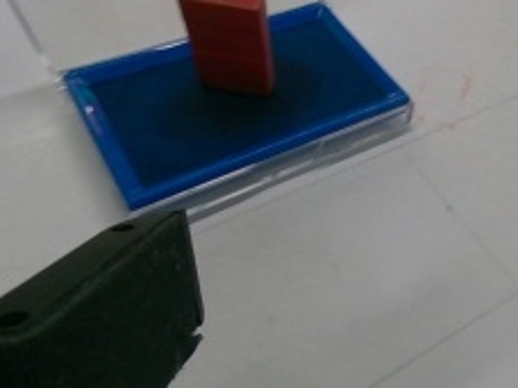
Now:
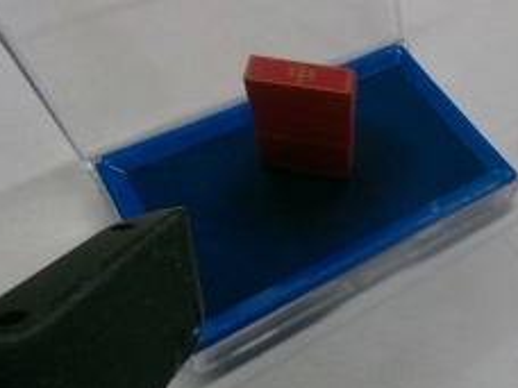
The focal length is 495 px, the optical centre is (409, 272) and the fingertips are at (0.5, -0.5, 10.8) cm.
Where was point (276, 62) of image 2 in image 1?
out of view
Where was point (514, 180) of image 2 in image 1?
[408, 102]
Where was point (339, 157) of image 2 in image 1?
[260, 74]
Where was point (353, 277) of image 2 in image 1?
[271, 169]
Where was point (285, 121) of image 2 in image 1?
[213, 38]
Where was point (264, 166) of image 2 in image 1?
[202, 85]
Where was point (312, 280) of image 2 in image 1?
[232, 163]
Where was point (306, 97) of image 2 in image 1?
[226, 15]
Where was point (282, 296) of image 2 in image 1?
[207, 172]
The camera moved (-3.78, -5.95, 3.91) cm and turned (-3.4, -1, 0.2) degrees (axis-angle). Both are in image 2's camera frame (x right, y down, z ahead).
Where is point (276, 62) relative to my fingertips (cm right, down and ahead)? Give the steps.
Same point in image 1: out of view, so can't triangulate
Estimated depth ≈ 14.9 cm
Right of the camera = (x - centre x) × depth / focal length = (276 - 409) × 14.9 / 495 = -4.0 cm
Down from the camera = (y - centre y) × depth / focal length = (62 - 272) × 14.9 / 495 = -6.3 cm
From the fingertips = (right, down, depth) - fingertips = (-4.0, -6.3, 14.9) - (0.5, -0.5, 10.8) = (-4.5, -5.8, 4.1) cm
Is that point where the fingertips would close? no
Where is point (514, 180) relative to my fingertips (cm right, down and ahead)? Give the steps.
Same point in image 1: (408, 102)
Lens distortion: small
Without the rotation = (408, 102) rotated by (3.4, 1, -0.2) degrees = (416, 68)
Disparity in y = 68 - 180 = -112 px
Pixels from centre = 68 - 272 = -204 px
Depth = (focal length × move down - pixels from centre × move ahead) / disparity = (495 × (-5.95) - (-204) × 3.91) / (-112) = (-2945.25 - (-797.64)) / (-112) = -2147.61 / (-112) = 19.2 cm
Right of the camera = (x - centre x) × depth / focal length = (514 - 409) × 19.2 / 495 = 4.1 cm
Down from the camera = (y - centre y) × depth / focal length = (180 - 272) × 19.2 / 495 = -3.6 cm
From the fingertips = (right, down, depth) - fingertips = (4.1, -3.6, 19.2) - (0.5, -0.5, 10.8) = (3.6, -3.1, 8.4) cm
Is that point where the fingertips would close? no
